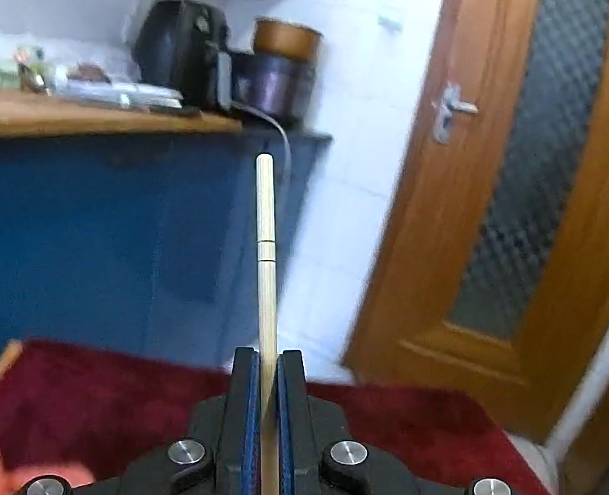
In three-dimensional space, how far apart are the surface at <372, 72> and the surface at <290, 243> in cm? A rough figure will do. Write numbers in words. Sixty-five centimetres
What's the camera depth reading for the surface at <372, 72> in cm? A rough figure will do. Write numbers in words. One hundred forty-two centimetres
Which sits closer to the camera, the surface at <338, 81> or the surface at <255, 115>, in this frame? The surface at <255, 115>
